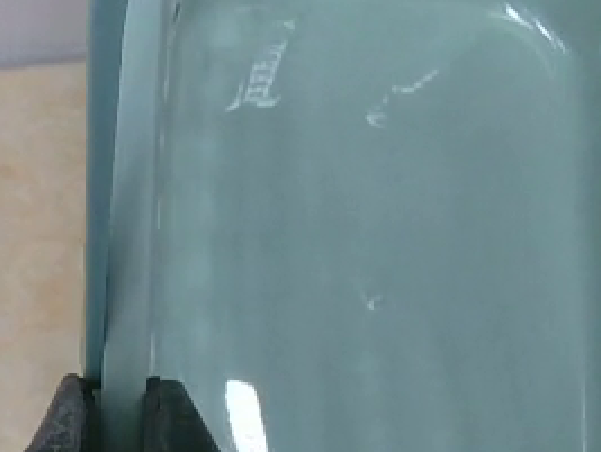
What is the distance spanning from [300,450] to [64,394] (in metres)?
0.203

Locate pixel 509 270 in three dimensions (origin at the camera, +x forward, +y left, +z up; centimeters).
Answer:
(35.4, -7.8, -1.8)

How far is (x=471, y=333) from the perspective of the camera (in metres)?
0.345

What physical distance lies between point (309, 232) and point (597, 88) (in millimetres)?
123

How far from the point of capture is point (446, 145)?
0.359m

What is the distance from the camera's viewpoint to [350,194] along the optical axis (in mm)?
346

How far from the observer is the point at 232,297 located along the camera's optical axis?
1.068 ft

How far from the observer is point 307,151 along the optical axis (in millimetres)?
346

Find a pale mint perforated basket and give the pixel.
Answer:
(406, 311)

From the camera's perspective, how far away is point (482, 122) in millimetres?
364

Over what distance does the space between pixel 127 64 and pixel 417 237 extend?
221mm

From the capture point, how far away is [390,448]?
0.327m

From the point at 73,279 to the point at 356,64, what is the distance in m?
0.296

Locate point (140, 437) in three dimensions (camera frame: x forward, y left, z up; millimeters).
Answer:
(109, 20, -27)

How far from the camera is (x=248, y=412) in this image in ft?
1.038
